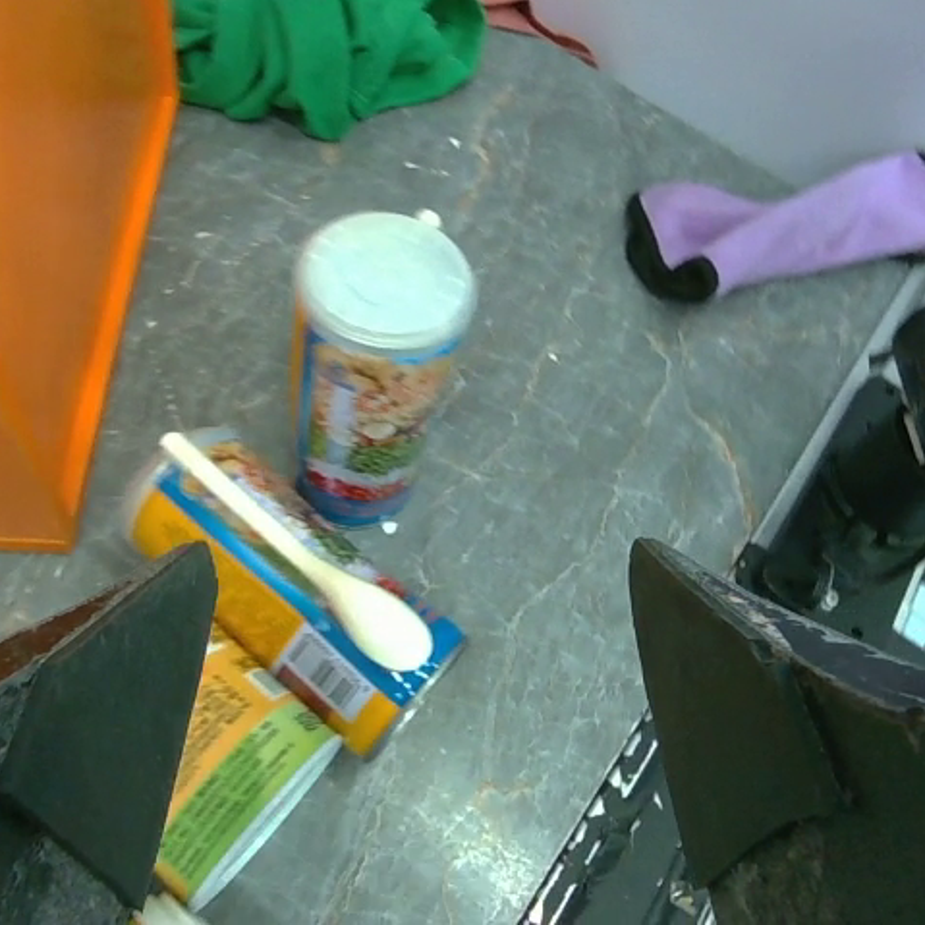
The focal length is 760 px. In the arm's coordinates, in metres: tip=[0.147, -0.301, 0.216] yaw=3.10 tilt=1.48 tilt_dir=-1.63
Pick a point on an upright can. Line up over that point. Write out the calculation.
Upright can: at (375, 375)
Where the gripper would land: (348, 752)
Offset right in the image ≈ -0.004 m
Offset up in the image ≈ 0.110 m
Image right, in the arm's axes = (cos(yaw), sin(yaw)) = (cos(3.10), sin(3.10)) = (-0.999, 0.042)
Image up, in the arm's axes = (-sin(yaw), cos(yaw)) = (-0.042, -0.999)
Move = offset right * image right + offset up * image up = -0.004 * (-0.999, 0.042) + 0.110 * (-0.042, -0.999) = (-0.001, -0.110) m
Goal = tip + move = (0.147, -0.301) + (-0.001, -0.110) = (0.146, -0.411) m
Length of the move = sqrt((-0.001)^2 + (-0.110)^2) = 0.110 m
Lined up before moving (within 0.02 m)? 0.110 >= 0.02, so no
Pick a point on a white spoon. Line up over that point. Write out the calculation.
White spoon: at (308, 559)
Where the gripper would land: (348, 752)
Offset right in the image ≈ -0.022 m
Offset up in the image ≈ 0.061 m
Image right, in the arm's axes = (cos(yaw), sin(yaw)) = (cos(3.10), sin(3.10)) = (-0.999, 0.042)
Image up, in the arm's axes = (-sin(yaw), cos(yaw)) = (-0.042, -0.999)
Move = offset right * image right + offset up * image up = -0.022 * (-0.999, 0.042) + 0.061 * (-0.042, -0.999) = (0.019, -0.062) m
Goal = tip + move = (0.147, -0.301) + (0.019, -0.062) = (0.166, -0.363) m
Length of the move = sqrt(0.019^2 + (-0.062)^2) = 0.065 m
Lined up before moving (within 0.02 m)? 0.065 >= 0.02, so no
